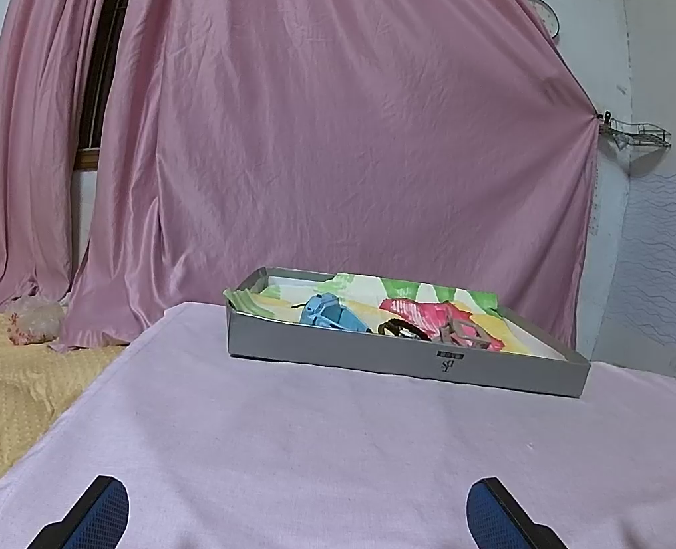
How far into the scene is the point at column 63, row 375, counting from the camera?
72.2 centimetres
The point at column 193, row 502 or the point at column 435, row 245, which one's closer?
the point at column 193, row 502
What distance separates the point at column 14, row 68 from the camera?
111.8 centimetres
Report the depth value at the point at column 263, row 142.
111.3 centimetres
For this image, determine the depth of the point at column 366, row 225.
117.4 centimetres
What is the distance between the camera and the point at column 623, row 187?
130.9 centimetres
